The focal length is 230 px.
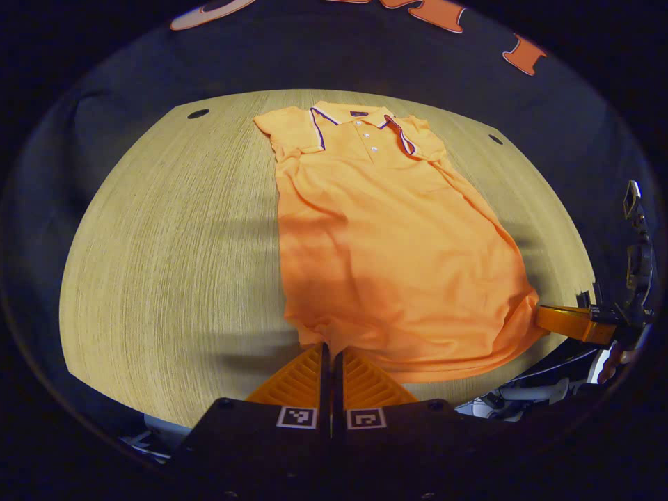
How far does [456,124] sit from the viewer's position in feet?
1.55

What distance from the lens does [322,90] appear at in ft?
1.56

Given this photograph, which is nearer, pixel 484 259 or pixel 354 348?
pixel 354 348

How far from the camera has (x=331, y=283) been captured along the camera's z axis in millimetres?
202

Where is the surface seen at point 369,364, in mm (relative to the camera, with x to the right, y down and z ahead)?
(21, 77, 115)

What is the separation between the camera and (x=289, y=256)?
212 mm

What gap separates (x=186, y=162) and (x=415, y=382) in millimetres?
443

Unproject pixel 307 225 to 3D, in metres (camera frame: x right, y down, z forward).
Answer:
(-0.028, -0.030, 0.230)

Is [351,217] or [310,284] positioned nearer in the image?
[310,284]

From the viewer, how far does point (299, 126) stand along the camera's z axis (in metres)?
0.33

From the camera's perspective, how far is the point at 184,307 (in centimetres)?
17.3

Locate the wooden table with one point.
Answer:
(164, 257)

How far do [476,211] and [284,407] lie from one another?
333mm

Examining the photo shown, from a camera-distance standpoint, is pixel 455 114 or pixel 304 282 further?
pixel 455 114

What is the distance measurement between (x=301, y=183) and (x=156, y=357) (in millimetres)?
275

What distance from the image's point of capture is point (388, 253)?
0.22m

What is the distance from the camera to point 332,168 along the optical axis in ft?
0.91

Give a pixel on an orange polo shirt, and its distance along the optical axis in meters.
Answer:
(394, 243), 0.229 meters

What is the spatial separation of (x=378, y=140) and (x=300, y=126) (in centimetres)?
13.7
